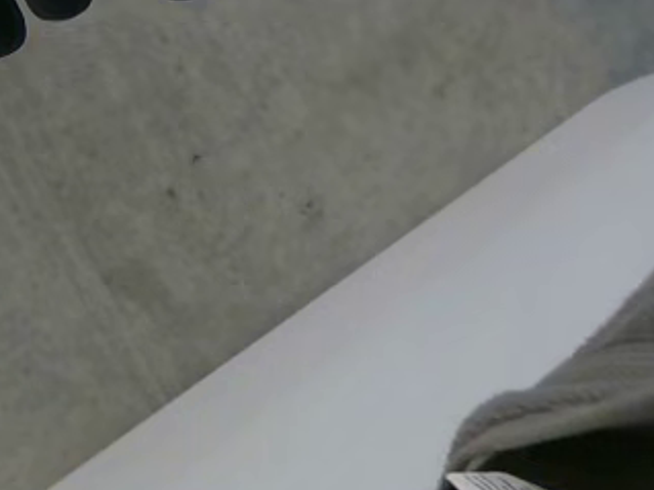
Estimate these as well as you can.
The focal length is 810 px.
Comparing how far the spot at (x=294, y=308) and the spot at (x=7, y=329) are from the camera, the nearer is the spot at (x=7, y=329).
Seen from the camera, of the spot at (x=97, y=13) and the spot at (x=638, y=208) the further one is the spot at (x=97, y=13).
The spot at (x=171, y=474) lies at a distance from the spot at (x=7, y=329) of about 20 cm.
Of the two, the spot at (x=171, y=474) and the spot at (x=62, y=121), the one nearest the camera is the spot at (x=171, y=474).
